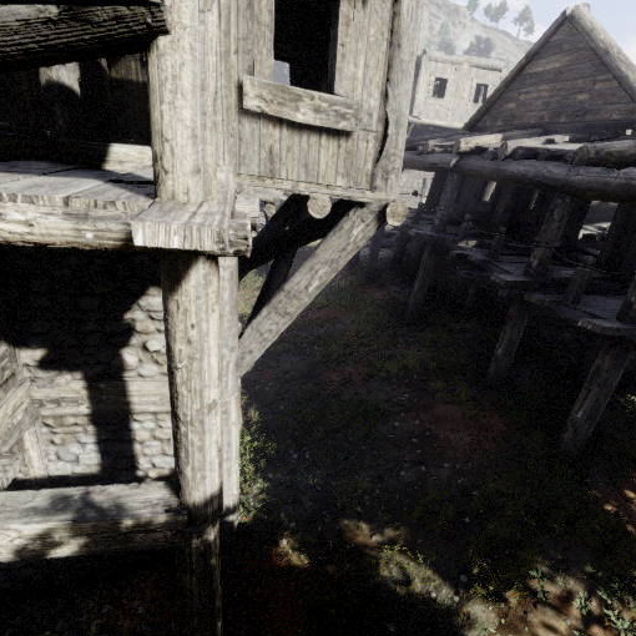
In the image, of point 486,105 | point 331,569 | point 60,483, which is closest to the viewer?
point 60,483

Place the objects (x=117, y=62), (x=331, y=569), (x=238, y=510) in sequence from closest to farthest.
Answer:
(x=331, y=569), (x=238, y=510), (x=117, y=62)

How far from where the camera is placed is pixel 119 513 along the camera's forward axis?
3504mm

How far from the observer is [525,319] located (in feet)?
29.8

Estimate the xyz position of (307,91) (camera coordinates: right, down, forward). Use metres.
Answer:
(-0.12, -2.52, 4.55)

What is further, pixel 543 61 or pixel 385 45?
pixel 543 61

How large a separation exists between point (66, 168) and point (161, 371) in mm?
2733

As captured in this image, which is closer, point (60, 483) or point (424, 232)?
point (60, 483)

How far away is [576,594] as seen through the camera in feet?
18.0

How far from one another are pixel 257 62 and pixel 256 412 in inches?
306

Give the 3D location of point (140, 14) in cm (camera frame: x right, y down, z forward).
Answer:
(-95, -161, 218)

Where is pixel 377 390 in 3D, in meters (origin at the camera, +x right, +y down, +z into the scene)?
(1.50, 1.87, 10.07)

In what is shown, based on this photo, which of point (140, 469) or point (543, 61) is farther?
point (543, 61)

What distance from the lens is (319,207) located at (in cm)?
507

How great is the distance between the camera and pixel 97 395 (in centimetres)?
534

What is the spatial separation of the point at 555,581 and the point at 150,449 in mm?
6217

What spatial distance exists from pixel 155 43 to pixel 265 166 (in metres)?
2.55

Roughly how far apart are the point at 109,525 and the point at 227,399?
96.1 inches

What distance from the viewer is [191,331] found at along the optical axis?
2.99 metres

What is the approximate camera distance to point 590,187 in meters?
7.57

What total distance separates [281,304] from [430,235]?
7821 millimetres

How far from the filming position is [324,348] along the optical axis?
12.2 m

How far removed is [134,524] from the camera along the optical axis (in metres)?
3.51
